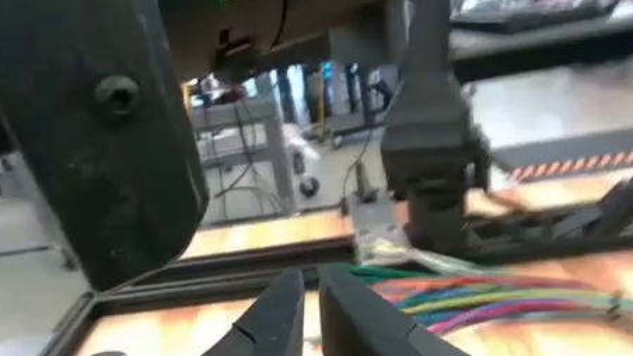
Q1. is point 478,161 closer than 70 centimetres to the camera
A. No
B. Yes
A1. B. Yes

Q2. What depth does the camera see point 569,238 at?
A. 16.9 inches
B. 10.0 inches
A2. A. 16.9 inches

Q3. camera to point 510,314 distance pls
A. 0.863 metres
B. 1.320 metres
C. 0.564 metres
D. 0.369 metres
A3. D. 0.369 metres

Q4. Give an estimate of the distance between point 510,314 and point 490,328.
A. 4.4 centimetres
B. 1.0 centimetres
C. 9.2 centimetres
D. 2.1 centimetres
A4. D. 2.1 centimetres

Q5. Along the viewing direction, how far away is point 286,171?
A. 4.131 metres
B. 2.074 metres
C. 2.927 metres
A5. B. 2.074 metres

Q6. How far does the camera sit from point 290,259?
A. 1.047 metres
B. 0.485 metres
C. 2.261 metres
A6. B. 0.485 metres

